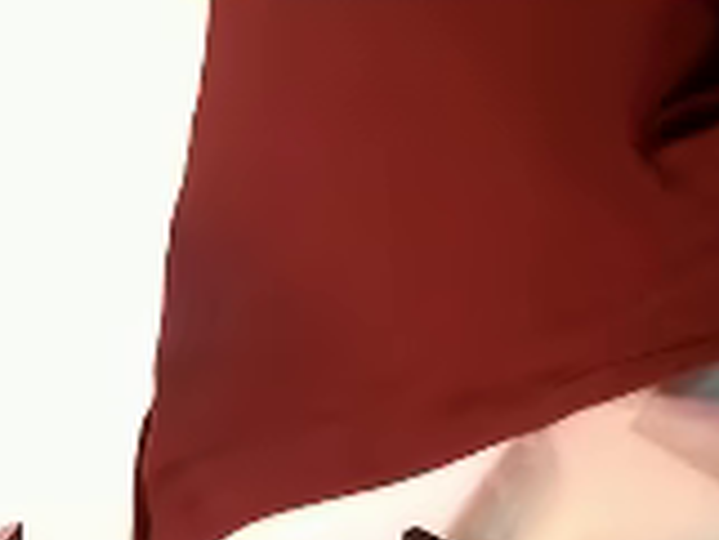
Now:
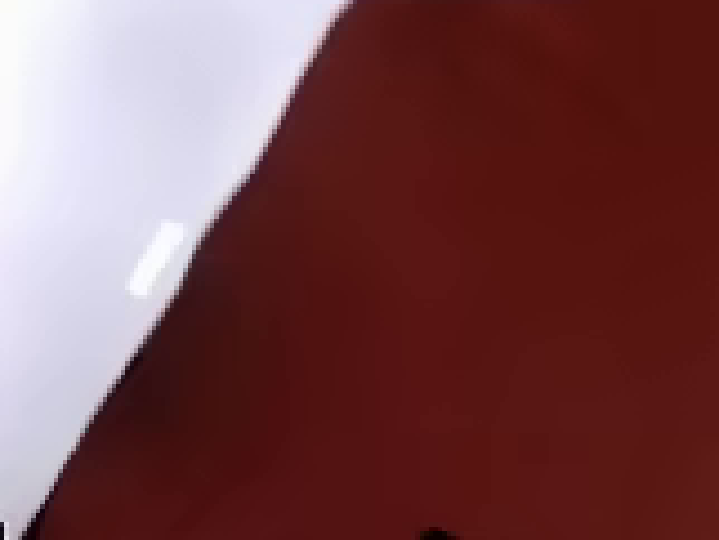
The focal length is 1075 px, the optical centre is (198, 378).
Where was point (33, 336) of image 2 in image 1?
out of view
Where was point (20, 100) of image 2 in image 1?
out of view
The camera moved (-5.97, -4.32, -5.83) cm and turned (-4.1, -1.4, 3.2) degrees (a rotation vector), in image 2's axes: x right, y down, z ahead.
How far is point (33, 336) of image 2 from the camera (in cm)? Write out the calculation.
Same point in image 1: out of view, so can't triangulate
Estimated depth ~ 21.2 cm
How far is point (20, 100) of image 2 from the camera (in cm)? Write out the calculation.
Same point in image 1: out of view, so can't triangulate
Estimated depth ~ 18.5 cm
